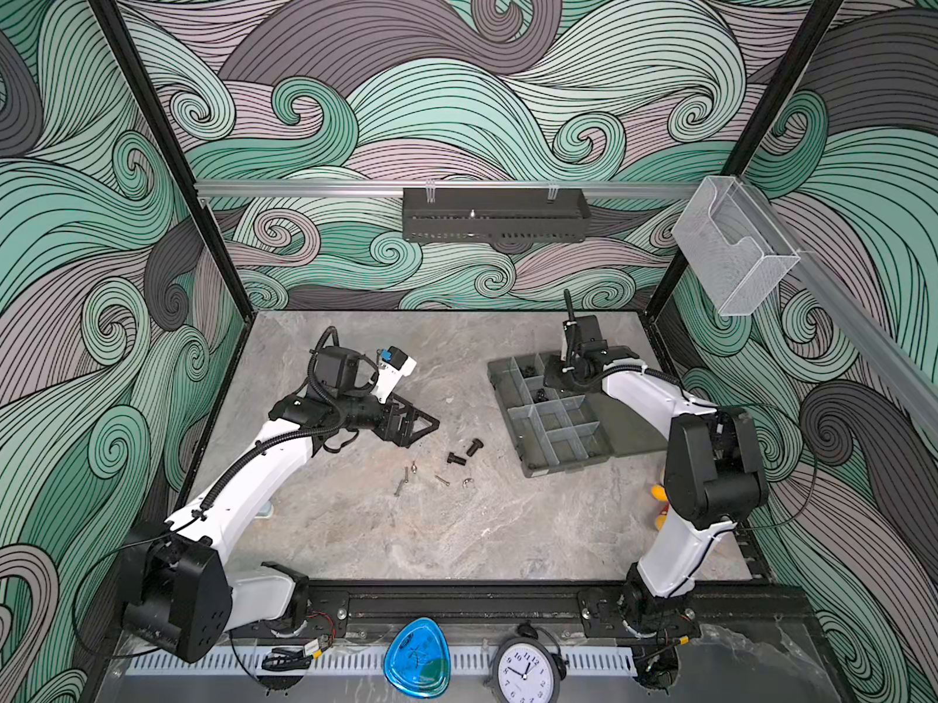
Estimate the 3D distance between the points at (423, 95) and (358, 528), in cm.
86.9
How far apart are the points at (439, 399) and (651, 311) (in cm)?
69.8
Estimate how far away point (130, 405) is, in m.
0.805
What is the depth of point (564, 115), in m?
0.864
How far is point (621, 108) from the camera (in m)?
0.860
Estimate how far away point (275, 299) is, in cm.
125.0
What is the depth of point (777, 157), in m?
0.833
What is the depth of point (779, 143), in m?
0.826
